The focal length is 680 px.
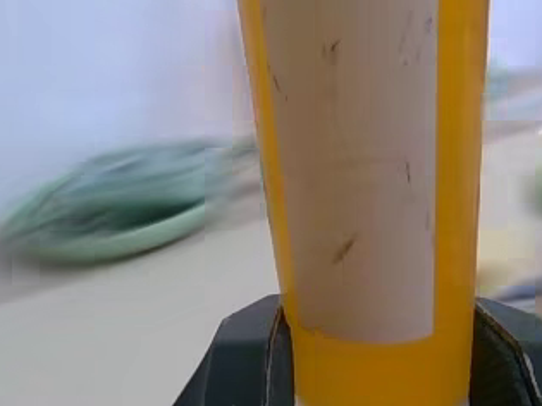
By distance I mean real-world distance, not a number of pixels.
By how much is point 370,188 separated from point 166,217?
0.468 m

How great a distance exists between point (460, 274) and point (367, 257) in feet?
0.040

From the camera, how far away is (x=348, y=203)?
76 mm

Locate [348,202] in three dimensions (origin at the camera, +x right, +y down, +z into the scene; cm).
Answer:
(0.9, 0.0, 7.6)

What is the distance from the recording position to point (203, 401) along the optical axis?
7.0 centimetres

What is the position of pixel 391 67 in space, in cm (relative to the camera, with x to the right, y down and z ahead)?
(1.2, -1.4, 7.0)

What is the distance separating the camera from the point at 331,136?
0.243ft

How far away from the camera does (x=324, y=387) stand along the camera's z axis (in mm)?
88

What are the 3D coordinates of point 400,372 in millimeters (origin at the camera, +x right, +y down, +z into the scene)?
(16, 21, 83)

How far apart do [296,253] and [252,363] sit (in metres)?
0.015

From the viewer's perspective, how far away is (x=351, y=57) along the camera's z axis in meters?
0.070

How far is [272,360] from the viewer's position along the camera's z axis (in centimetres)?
7.7

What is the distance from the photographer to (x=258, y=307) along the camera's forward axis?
0.090 metres

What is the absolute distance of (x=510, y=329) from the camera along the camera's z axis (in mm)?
78

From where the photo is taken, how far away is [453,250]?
0.257 ft

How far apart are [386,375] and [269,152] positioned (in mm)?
31
